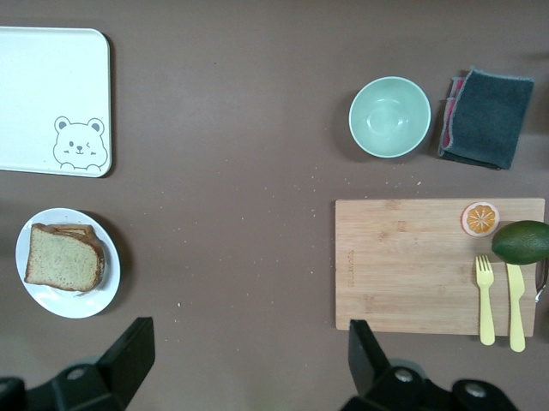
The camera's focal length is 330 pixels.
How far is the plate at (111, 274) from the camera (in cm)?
68.1
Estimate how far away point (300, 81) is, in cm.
56.2
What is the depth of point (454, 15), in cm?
51.5
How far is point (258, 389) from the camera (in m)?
0.662
